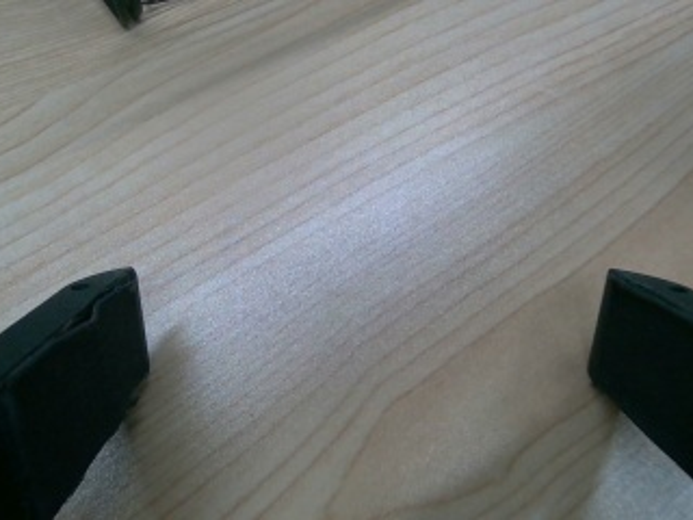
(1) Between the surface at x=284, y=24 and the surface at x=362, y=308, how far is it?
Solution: 9.6 cm
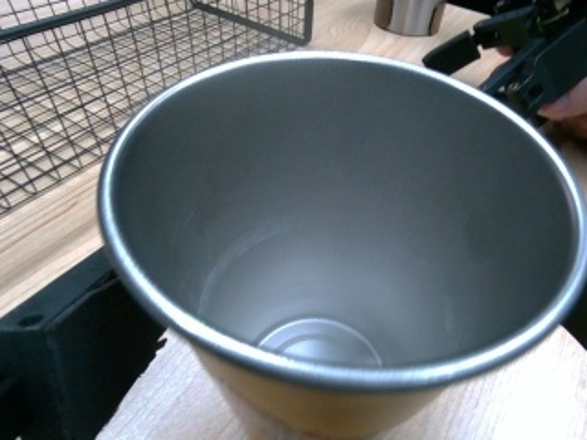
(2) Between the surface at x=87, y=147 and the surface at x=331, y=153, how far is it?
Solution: 19.3 cm
